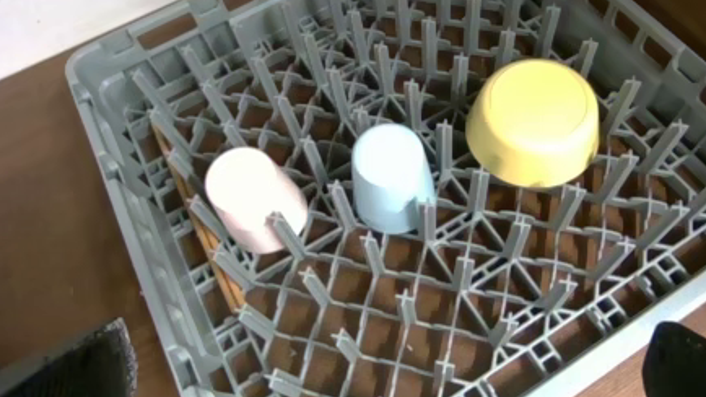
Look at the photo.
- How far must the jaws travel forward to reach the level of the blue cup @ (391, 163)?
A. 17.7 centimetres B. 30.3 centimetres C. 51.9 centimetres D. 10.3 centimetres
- B
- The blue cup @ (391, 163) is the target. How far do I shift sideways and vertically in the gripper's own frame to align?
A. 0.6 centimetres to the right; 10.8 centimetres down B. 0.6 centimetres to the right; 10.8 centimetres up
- A
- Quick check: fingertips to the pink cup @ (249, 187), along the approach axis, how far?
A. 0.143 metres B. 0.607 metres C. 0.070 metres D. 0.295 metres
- D
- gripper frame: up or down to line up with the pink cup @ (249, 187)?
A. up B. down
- B
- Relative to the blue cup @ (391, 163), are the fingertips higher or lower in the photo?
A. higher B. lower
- B
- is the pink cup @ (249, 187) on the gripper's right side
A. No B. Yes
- A
